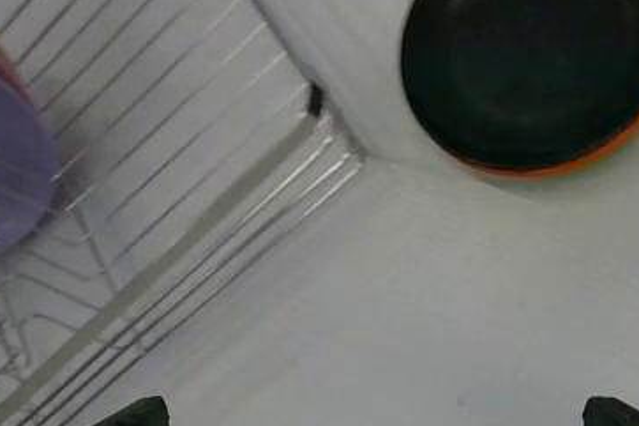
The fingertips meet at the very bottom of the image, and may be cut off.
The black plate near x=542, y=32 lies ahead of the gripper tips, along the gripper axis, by 0.283 m.
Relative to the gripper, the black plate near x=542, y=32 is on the right.
